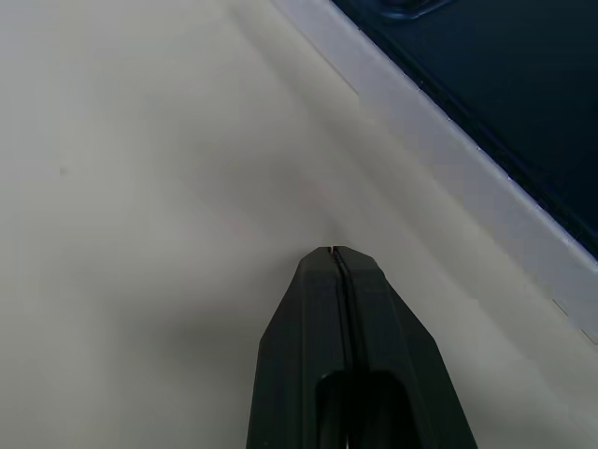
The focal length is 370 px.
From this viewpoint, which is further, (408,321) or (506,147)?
(506,147)

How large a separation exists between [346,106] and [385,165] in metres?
0.023

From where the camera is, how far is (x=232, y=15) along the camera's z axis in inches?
5.06

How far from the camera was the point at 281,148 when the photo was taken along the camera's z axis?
0.111m

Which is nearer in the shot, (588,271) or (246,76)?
(588,271)

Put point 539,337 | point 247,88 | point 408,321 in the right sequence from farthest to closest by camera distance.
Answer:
point 247,88
point 539,337
point 408,321

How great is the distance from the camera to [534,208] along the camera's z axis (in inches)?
3.41

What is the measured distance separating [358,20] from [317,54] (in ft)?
0.057

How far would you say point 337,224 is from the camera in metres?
0.110

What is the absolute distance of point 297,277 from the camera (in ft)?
0.261

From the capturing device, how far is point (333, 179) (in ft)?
0.360

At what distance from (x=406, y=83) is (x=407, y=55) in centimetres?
1.9

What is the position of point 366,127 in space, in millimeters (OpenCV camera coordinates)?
(20, -30, 110)

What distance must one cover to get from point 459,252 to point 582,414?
0.048 m

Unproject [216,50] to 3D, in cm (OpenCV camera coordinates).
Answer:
(-2.8, -5.9, 12.3)

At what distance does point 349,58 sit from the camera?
0.112 metres

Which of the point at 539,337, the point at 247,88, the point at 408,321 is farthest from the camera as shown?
the point at 247,88

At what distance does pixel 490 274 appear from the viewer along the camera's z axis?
3.81 inches

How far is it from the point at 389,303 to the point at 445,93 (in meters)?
0.072

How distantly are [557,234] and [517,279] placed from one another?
16mm

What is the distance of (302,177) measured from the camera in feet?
0.358

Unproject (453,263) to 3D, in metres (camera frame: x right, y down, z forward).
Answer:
(0.042, 0.010, 0.099)

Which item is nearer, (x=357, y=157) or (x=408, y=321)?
(x=408, y=321)
